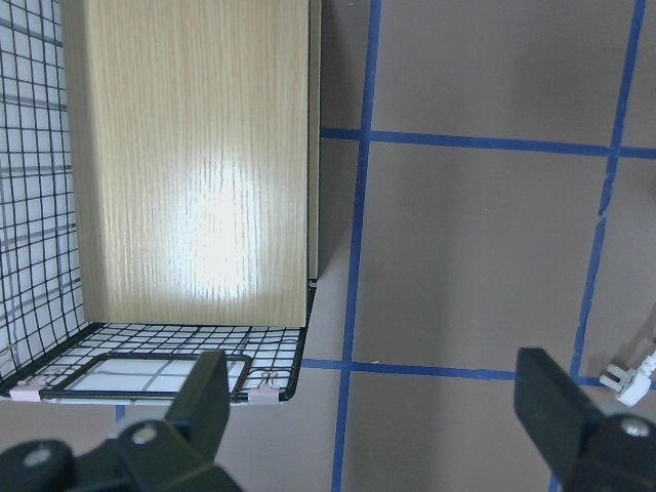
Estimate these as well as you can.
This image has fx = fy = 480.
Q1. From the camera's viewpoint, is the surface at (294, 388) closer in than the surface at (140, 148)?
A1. Yes.

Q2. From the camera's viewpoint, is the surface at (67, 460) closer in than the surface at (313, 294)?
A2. Yes.

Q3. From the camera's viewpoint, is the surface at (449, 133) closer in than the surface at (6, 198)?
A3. No.

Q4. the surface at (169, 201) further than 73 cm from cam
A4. No.

